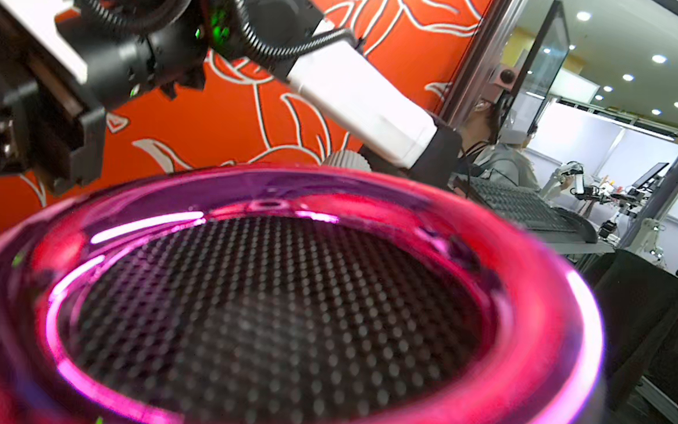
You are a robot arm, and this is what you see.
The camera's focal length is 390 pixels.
How far away from the viewer does the spot at 284,75 sit? I need it in meters. 0.275m.
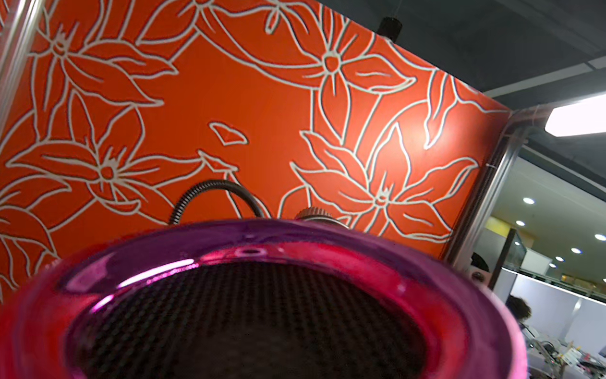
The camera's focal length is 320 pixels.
How far away from the viewer does the spot at 42,255 sit? I need it in meters. 0.592m.
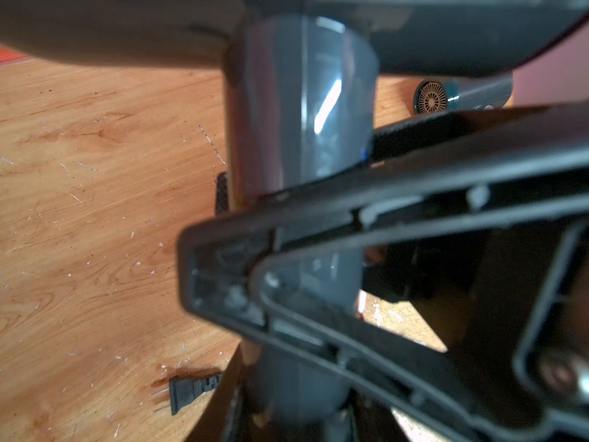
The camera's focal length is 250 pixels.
How far away from the viewer does the spot at 118,318 sit? I need it in meters. 0.246m.
